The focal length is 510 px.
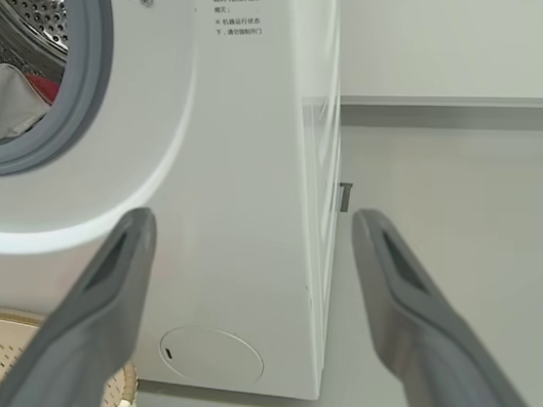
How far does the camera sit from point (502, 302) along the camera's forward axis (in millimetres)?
678

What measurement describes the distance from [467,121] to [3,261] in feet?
3.07

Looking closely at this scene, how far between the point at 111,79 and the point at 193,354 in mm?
304

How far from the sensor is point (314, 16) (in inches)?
15.46

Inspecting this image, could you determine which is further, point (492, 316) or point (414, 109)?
point (414, 109)

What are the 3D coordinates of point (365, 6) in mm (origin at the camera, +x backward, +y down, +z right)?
(-912, -351, 165)

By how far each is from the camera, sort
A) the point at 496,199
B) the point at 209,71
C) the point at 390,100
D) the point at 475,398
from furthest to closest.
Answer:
1. the point at 390,100
2. the point at 496,199
3. the point at 209,71
4. the point at 475,398

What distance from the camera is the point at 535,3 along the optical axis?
0.87m

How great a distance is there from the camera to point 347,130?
1.10 metres

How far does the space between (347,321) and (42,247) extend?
0.40 metres

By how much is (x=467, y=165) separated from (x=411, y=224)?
0.682 ft

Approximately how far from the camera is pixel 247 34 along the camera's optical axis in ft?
1.04

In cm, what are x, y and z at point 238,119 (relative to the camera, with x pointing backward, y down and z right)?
(-35.2, -6.0, -2.4)

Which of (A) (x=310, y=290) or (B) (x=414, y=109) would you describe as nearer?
(A) (x=310, y=290)

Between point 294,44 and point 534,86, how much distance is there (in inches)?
30.87

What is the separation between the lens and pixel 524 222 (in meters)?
0.80

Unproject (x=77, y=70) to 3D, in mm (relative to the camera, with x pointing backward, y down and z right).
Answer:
(-357, -98, -142)

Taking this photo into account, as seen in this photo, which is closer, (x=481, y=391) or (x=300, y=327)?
(x=481, y=391)

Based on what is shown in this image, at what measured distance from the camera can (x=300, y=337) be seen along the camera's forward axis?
0.49 meters

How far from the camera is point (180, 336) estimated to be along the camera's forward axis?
51.2 cm

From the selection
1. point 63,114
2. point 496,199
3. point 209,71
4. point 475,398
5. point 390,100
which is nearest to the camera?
point 475,398

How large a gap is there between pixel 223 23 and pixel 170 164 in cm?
11.7

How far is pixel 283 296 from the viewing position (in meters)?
0.46
